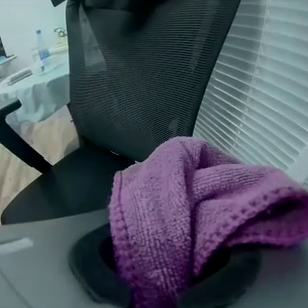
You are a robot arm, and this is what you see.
Input: Tell me the distance between the spot at (x=243, y=97) and the spot at (x=42, y=128). Report lengths in cm.
Output: 205.8
Input: Could you work out the distance between the spot at (x=177, y=63) and the spot at (x=90, y=34), in cm?
Output: 31.0
Input: dist the spot at (x=96, y=33) to the spot at (x=165, y=106), in cm?
Output: 29.8
Input: If I'm looking through this camera, how far away is the spot at (x=91, y=174), in cm?
Output: 51.3
